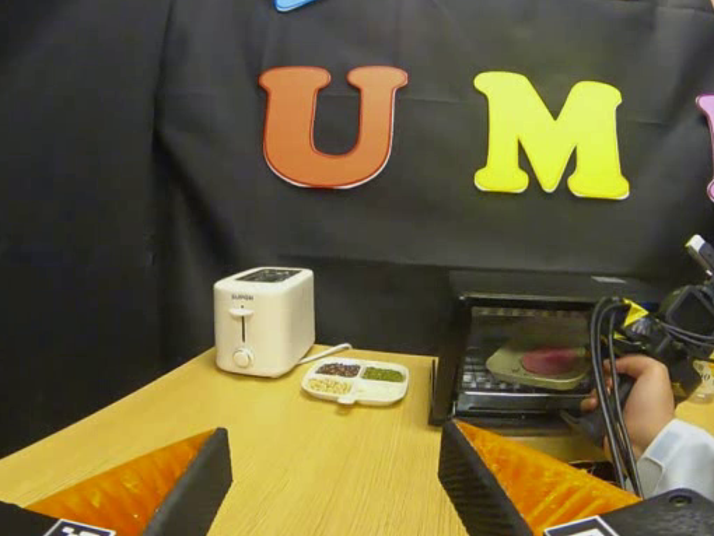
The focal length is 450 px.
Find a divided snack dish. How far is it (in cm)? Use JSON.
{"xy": [359, 379], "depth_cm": 59.8}
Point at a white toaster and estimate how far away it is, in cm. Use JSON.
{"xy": [263, 319], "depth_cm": 61.2}
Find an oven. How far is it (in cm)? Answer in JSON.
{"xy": [520, 290], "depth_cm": 48.4}
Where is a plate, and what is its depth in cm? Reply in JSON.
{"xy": [538, 364], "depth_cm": 53.3}
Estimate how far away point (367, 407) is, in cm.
54.3
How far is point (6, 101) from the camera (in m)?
0.587
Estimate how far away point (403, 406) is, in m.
0.545
